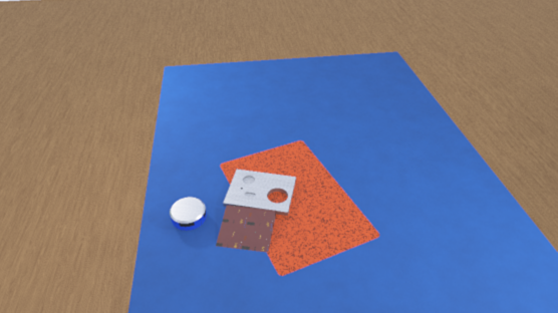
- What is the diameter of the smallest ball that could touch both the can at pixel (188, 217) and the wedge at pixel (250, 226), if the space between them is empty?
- 1.7 in
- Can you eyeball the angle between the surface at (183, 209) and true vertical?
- 90 deg
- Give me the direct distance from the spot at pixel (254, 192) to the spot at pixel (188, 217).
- 7.3 in
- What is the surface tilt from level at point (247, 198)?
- 4 deg
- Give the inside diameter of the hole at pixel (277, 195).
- 2.1 in
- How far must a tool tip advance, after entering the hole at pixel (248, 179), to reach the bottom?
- 0.2 in
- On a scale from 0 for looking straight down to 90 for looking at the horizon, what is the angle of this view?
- 50 deg
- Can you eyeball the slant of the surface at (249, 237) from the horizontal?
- 10 deg
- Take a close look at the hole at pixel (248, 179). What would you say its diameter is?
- 1.3 in
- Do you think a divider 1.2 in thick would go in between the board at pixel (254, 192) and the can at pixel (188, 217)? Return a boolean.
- True
